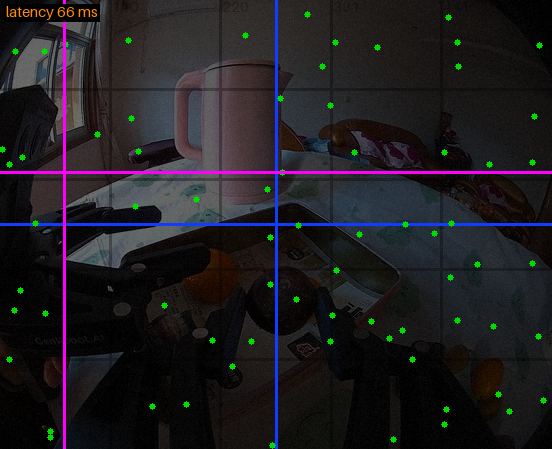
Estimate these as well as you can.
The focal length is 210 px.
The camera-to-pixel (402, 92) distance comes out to 233 cm.
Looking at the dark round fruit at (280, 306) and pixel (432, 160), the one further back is pixel (432, 160).
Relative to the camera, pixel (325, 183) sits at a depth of 36 cm.
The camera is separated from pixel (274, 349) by 14 cm.
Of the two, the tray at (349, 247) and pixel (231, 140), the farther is pixel (231, 140).
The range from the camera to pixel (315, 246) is 24 cm.
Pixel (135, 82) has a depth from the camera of 140 cm.
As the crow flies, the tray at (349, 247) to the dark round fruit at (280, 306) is 12 cm.
